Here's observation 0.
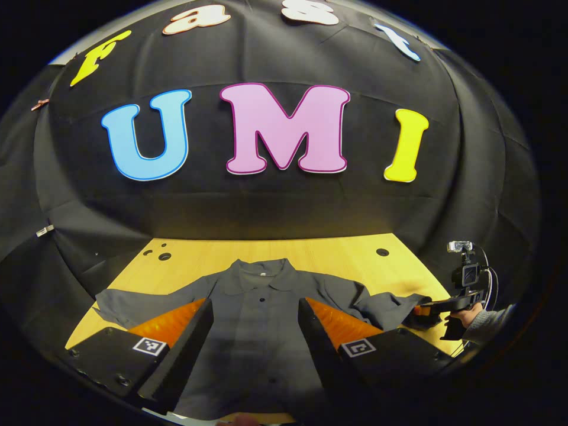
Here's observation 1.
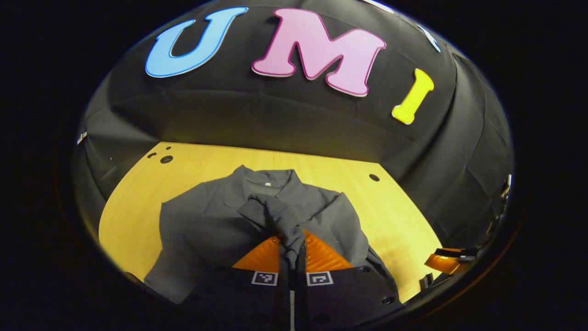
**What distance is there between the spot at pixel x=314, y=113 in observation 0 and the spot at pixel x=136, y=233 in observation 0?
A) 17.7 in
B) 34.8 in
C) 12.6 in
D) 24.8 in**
B

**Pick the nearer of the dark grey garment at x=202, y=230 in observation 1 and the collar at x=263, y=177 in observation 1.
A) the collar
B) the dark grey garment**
B

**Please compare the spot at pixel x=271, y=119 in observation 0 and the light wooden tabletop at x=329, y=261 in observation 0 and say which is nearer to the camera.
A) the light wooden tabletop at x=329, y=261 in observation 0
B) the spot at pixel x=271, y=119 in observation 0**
B

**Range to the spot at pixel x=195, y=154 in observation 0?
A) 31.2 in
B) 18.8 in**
B

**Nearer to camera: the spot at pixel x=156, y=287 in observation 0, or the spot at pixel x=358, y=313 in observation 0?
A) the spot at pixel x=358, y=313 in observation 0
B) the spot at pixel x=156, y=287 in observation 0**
A

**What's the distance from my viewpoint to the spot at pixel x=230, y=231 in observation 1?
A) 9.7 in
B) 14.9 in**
A

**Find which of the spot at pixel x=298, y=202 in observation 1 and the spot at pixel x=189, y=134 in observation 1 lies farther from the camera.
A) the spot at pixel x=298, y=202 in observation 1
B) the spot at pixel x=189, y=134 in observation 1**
B

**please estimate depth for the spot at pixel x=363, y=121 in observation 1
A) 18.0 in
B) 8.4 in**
A

